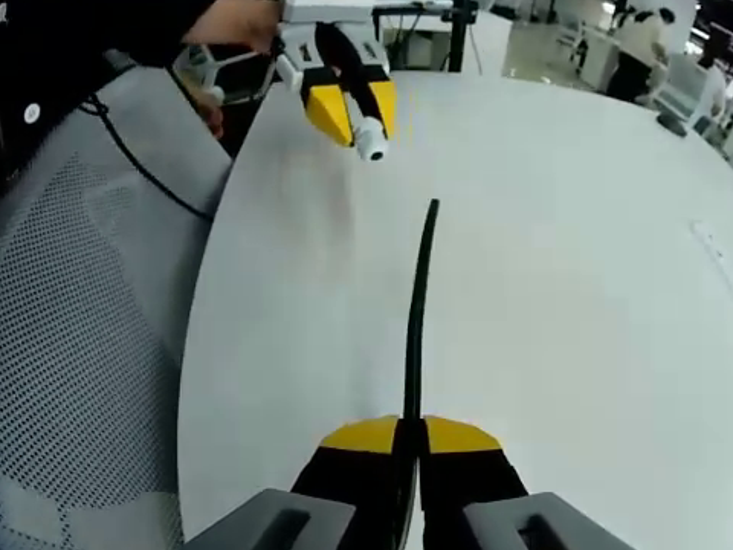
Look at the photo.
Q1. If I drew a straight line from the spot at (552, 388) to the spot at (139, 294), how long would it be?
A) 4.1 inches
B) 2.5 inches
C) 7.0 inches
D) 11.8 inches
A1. D

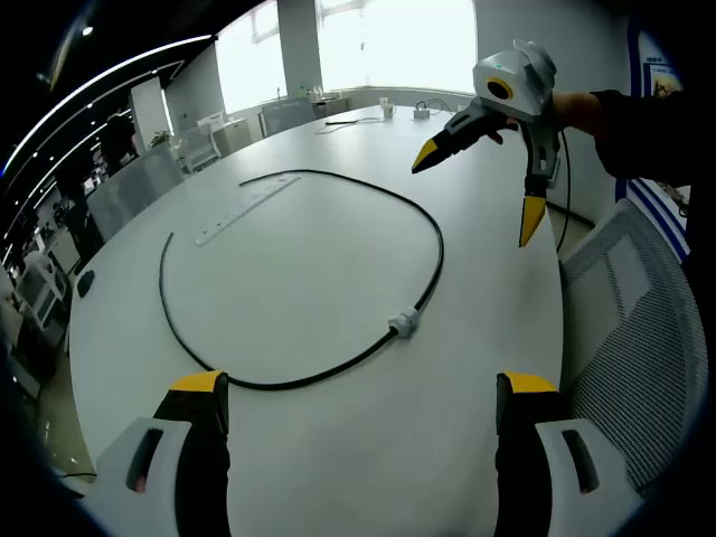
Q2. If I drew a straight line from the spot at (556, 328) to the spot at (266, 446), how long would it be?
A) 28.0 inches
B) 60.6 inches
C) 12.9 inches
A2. C

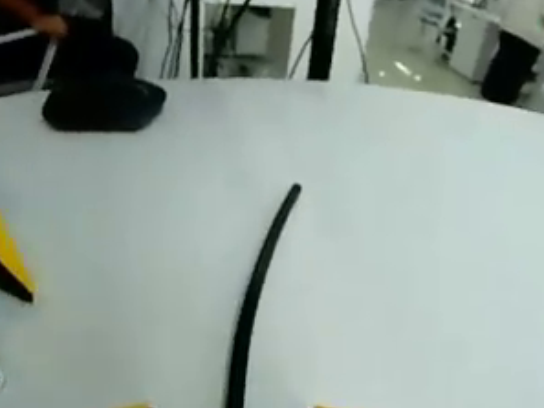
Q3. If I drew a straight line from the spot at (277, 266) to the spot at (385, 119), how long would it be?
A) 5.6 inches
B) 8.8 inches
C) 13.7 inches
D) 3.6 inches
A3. B

